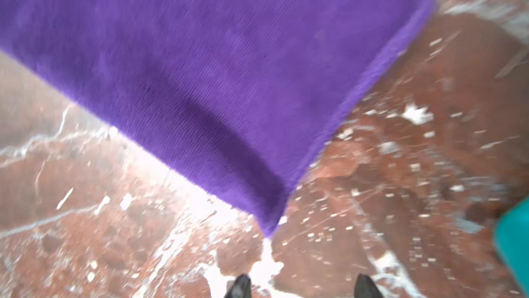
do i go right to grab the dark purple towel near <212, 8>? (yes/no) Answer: no
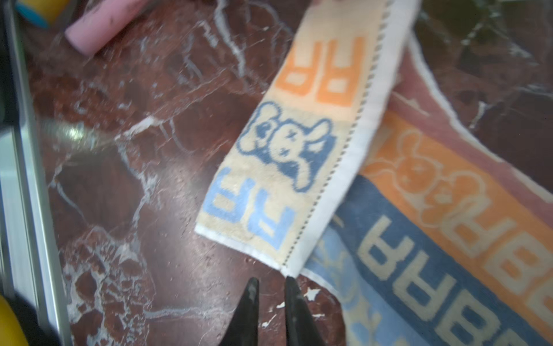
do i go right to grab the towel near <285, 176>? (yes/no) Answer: yes
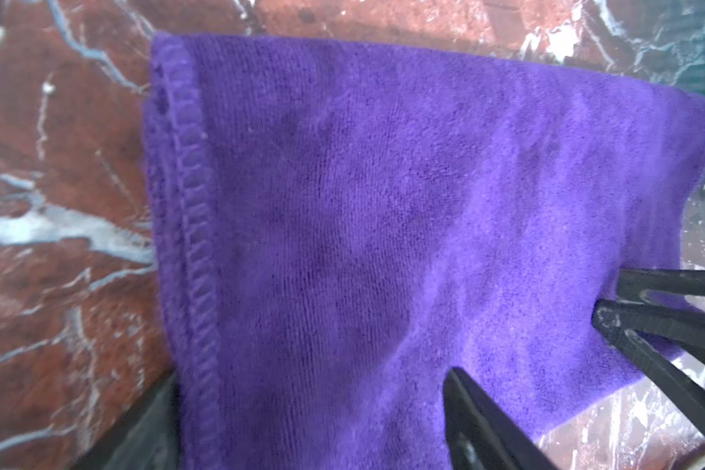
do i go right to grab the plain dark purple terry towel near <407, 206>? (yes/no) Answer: yes
